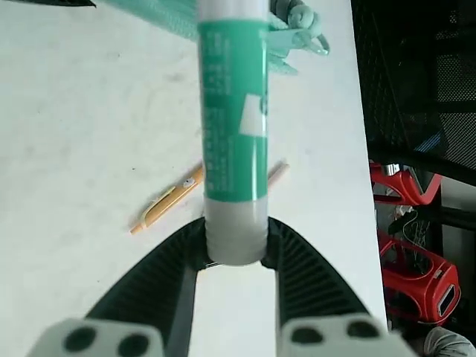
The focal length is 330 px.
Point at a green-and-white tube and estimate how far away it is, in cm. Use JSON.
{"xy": [232, 25], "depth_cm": 9.7}
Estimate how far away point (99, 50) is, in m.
0.276
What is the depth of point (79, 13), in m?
0.263
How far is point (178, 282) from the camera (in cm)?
9.5
